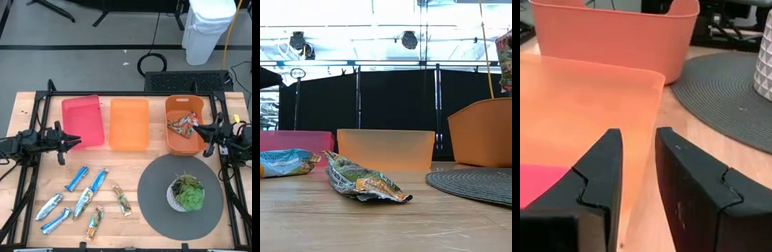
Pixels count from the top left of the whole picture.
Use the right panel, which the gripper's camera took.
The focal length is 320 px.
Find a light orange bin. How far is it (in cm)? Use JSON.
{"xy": [525, 108], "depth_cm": 43.8}
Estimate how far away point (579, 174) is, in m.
0.071
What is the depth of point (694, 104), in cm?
46.5
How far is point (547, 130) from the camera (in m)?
0.391
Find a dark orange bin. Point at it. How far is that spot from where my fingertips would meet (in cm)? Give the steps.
Where the fingertips would meet: at (635, 137), depth ≈ 11.0 cm
Dark orange bin: at (614, 30), depth ≈ 47.5 cm
Forward = object depth − fingertip depth = 47.5 − 11.0 = 36.5 cm
Right of the fingertips ≈ 0.1 cm
Down from the fingertips ≈ -9.6 cm
Total distance = √(forward² + right² + down²) = √(36.5² + 0.1² + (-9.6)²) = 37.7 cm
